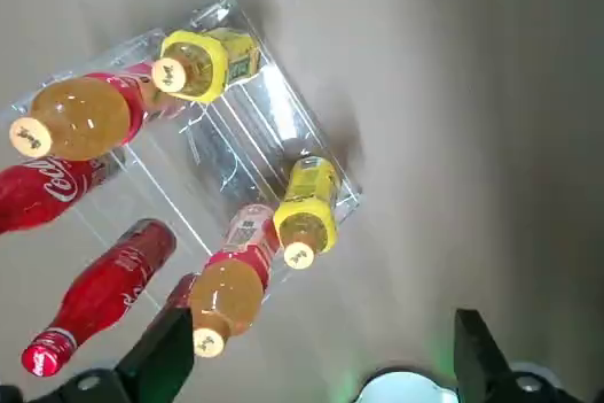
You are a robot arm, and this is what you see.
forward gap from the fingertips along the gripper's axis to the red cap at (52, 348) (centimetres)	15
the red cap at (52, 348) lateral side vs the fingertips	left
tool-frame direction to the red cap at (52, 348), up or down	down
